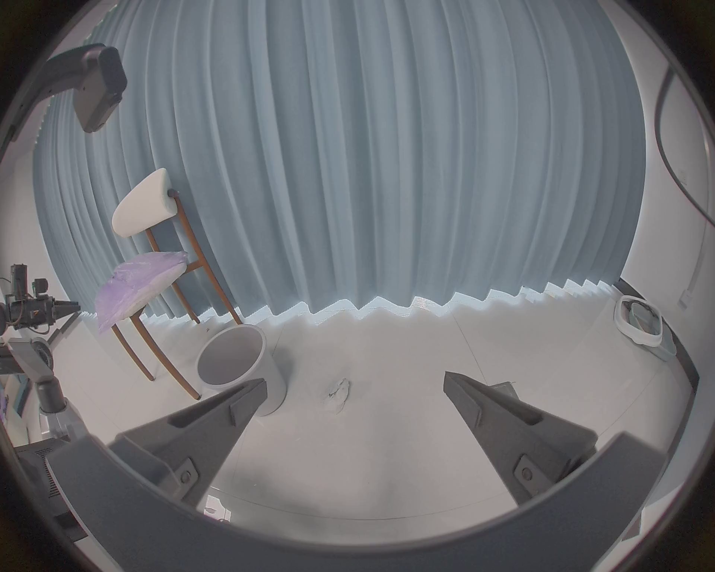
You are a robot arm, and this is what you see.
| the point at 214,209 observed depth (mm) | 664 |
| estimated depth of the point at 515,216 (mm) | 657 |
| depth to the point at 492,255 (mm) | 764 |
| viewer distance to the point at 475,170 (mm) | 571 |
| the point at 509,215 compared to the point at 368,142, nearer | point at 368,142 |
